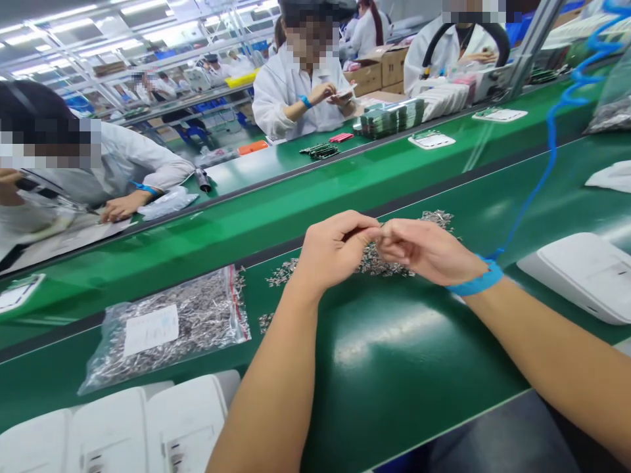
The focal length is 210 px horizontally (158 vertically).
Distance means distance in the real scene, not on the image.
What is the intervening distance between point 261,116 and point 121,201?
64.7 cm

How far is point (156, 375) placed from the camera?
314mm

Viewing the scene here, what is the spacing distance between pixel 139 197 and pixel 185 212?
21.2cm

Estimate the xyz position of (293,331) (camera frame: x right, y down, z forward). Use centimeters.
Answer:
(-2.1, 12.3, 20.3)

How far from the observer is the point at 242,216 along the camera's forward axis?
26.37 inches

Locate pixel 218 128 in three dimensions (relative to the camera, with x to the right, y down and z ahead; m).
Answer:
(-1.742, -2.583, 3.786)

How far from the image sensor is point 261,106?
0.797m

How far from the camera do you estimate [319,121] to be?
36.49 inches

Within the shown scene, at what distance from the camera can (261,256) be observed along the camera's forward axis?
432 millimetres

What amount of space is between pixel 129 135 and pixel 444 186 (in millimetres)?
1040

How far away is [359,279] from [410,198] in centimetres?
27.9

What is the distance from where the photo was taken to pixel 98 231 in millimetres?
704

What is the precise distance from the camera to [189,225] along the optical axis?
73.5cm

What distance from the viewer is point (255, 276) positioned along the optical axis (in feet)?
1.328

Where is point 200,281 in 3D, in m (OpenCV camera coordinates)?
(-0.220, 0.116, 0.405)

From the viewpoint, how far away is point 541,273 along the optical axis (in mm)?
272

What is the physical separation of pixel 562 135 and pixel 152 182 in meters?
1.254
